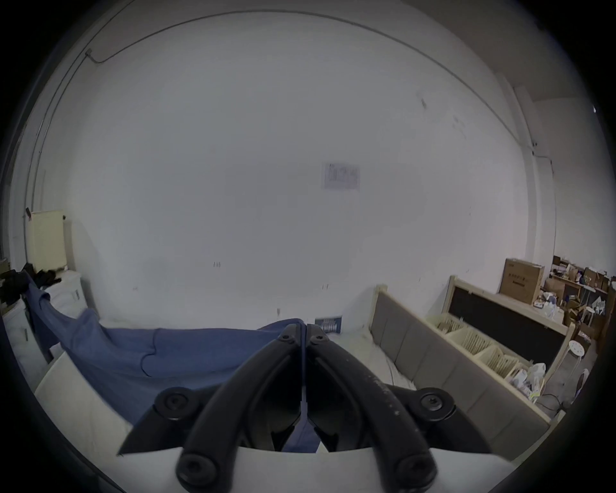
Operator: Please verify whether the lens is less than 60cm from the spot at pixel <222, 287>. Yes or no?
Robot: no
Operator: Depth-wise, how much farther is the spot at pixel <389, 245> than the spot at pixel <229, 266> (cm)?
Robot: Behind the spot at pixel <229, 266>, at a greater camera distance, sits the spot at pixel <389, 245>, by 15.9cm.
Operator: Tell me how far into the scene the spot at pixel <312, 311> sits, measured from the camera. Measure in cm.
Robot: The camera sees the spot at pixel <312, 311> at a depth of 104.3cm.
